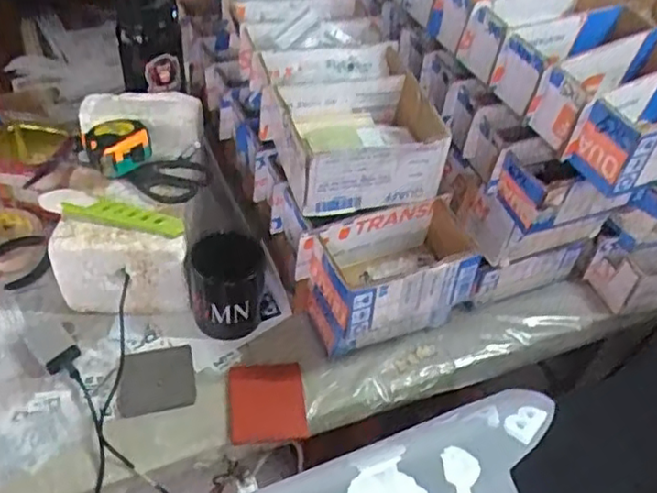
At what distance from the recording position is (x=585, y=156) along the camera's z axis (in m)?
0.61

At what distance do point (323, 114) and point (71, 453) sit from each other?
446 millimetres

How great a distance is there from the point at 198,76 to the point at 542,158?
20.91 inches

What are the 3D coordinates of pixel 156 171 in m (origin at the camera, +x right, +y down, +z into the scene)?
(-0.201, -0.087, 0.763)

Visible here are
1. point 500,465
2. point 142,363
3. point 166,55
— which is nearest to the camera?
point 500,465

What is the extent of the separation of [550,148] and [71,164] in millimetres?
550

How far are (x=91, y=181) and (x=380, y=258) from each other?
0.35 meters

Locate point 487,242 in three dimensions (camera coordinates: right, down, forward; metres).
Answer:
(0.184, -0.005, 0.755)

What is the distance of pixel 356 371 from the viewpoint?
73.4cm

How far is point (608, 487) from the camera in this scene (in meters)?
0.51

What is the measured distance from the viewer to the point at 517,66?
0.68 m

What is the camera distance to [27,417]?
0.66 m

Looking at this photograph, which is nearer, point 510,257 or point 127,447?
point 127,447

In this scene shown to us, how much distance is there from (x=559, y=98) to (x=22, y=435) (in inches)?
24.43

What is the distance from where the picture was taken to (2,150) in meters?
0.90

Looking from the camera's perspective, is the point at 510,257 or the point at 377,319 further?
the point at 510,257

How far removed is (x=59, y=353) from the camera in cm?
71.1

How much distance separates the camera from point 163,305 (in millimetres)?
759

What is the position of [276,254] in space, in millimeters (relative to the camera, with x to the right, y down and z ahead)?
(-63, 9, 783)

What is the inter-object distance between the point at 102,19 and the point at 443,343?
96.0 cm

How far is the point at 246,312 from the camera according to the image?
728mm

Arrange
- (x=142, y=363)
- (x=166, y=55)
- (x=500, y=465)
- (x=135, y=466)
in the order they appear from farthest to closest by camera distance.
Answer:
(x=166, y=55)
(x=142, y=363)
(x=135, y=466)
(x=500, y=465)

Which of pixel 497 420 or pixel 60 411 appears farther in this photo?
pixel 60 411
